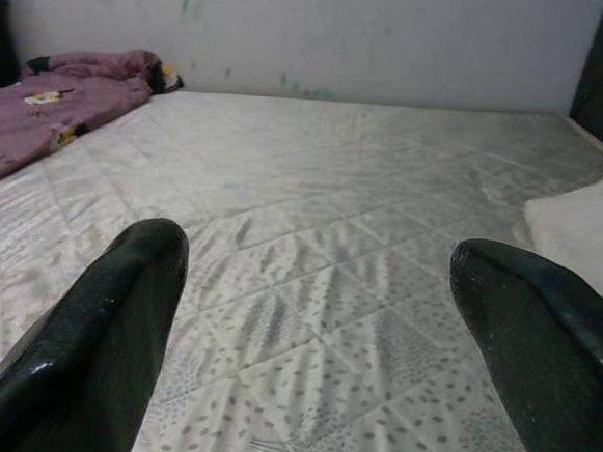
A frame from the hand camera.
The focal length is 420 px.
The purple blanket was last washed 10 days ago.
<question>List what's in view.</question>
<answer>purple blanket, quilted patterned surface, white item at right, pale wall, two dark gripper fingers</answer>
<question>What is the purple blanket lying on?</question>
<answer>The purple blanket is on the pale quilted, patterned surface.</answer>
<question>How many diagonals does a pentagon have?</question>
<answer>five</answer>
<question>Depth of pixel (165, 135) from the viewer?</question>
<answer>Estimated at 101.8 cm.</answer>
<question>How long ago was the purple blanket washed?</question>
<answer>10 days ago</answer>
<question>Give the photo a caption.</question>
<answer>A gripper reaches over a quilted, patterned surface with a purple blanket at the far left.</answer>
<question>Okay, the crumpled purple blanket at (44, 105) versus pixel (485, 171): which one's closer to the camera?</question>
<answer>Pixel (485, 171) is in front.</answer>
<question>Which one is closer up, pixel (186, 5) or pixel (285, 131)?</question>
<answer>The closer one is pixel (285, 131).</answer>
